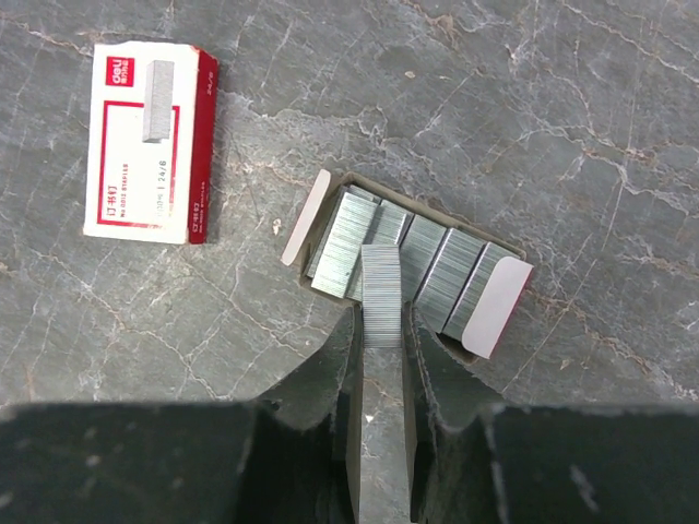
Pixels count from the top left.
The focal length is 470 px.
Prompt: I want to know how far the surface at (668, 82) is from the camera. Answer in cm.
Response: 16.1

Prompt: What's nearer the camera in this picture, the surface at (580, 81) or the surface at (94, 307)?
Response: surface at (580, 81)

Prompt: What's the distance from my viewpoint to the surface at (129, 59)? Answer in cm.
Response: 16.7

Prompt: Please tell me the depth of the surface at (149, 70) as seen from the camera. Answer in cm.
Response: 16.7

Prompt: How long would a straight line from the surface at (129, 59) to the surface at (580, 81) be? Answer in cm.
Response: 15.9

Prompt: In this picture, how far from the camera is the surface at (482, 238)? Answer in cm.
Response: 16.7

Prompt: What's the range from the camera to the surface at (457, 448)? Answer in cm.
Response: 4.3

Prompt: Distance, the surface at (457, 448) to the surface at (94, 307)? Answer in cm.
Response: 18.2

